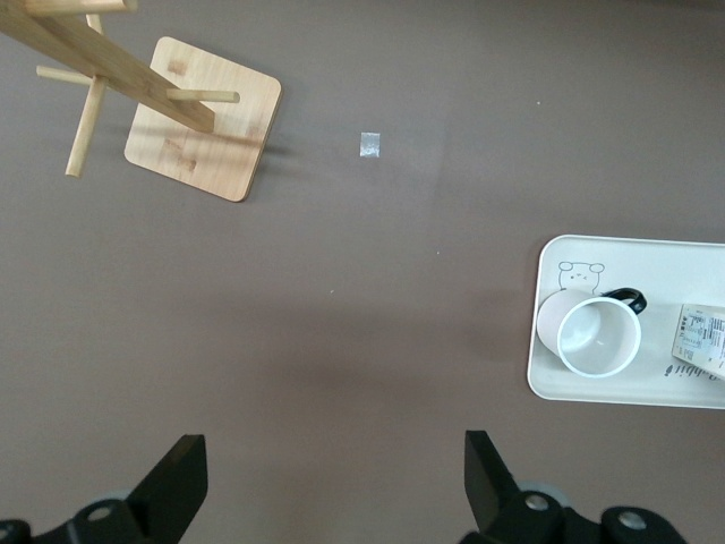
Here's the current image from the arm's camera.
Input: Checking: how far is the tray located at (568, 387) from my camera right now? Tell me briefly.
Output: Close to 0.589 metres.
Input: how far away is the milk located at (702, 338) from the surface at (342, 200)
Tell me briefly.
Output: 0.480 metres or so.
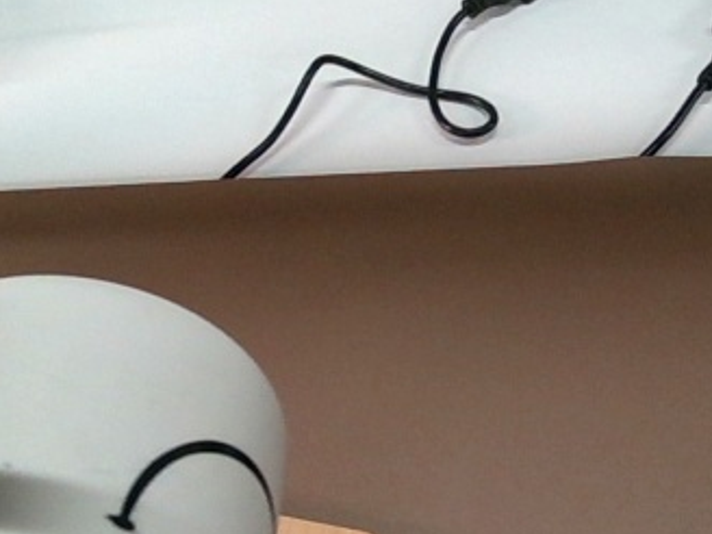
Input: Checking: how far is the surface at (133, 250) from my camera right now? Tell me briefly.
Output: Close to 0.526 metres.
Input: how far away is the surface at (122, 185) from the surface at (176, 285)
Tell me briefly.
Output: 0.091 metres or so.
